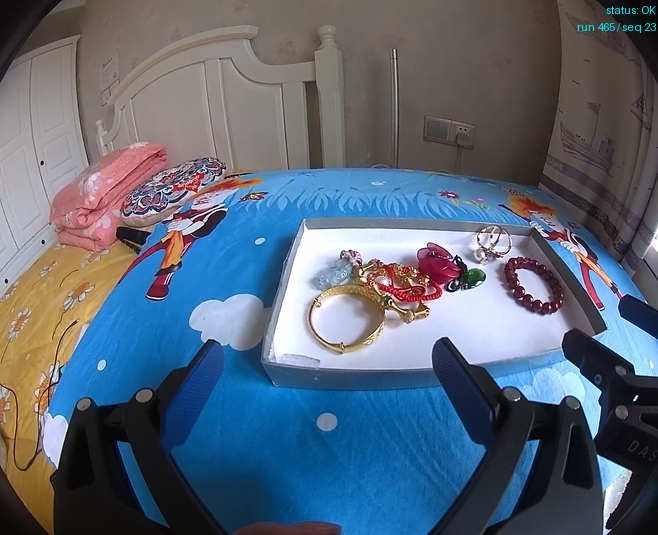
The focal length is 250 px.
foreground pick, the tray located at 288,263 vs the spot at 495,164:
The tray located at 288,263.
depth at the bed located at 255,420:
13.6 cm.
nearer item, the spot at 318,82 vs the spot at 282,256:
The spot at 282,256.
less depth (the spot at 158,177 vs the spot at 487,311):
The spot at 487,311.
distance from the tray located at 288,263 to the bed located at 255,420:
12.3 cm.
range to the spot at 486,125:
60.3 cm.
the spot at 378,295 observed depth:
18.8 cm.
